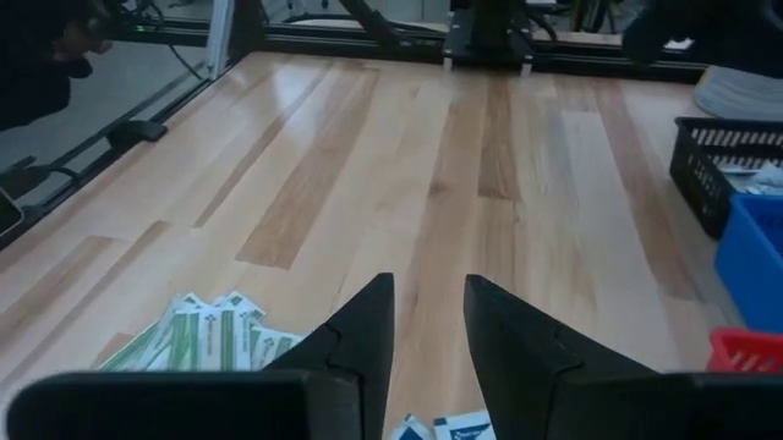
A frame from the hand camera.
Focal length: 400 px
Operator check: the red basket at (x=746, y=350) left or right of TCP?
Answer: right
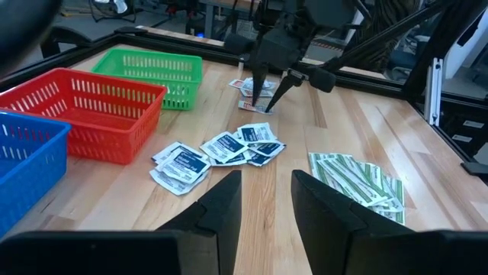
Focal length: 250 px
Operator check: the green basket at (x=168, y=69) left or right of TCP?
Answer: left
